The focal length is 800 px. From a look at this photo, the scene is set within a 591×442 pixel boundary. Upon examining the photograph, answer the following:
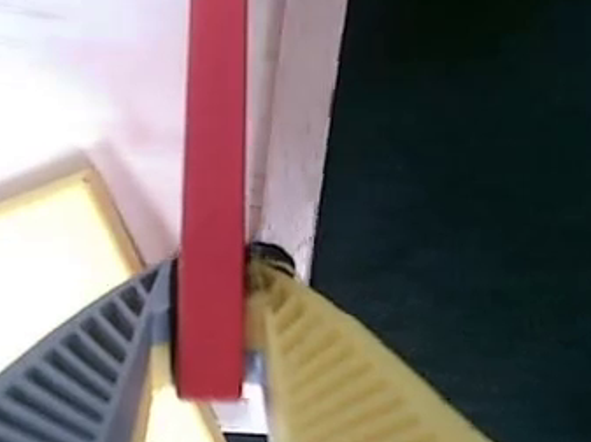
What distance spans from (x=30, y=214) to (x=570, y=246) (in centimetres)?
10.8

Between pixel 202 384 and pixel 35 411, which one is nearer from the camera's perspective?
pixel 35 411

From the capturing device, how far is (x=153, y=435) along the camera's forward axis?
18.1 cm

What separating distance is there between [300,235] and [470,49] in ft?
0.157

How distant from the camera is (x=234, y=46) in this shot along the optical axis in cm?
11.3

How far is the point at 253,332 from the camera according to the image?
119 millimetres

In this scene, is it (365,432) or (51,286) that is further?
(51,286)

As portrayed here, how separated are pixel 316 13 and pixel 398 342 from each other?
7.8 cm

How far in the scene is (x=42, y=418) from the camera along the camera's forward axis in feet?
0.301

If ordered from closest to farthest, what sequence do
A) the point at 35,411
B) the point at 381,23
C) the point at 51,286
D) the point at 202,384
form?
1. the point at 35,411
2. the point at 202,384
3. the point at 381,23
4. the point at 51,286

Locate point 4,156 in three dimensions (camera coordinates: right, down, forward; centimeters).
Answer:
(-5.4, -1.2, 14.5)

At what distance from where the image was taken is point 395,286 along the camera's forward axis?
169 millimetres

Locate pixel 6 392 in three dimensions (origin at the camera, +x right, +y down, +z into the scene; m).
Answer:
(-0.034, 0.020, 0.094)

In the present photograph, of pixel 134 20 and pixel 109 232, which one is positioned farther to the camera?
pixel 109 232

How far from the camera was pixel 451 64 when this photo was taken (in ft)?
0.474

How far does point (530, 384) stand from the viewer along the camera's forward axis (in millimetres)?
188

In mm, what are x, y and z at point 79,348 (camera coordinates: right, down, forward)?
(-28, 17, 104)

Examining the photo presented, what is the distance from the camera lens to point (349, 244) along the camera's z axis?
0.163 m

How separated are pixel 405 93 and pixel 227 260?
0.053 m

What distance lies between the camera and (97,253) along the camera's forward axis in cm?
15.7

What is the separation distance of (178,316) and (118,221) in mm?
46

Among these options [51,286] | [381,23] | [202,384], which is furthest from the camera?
[51,286]

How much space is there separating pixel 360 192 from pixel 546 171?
0.036 metres
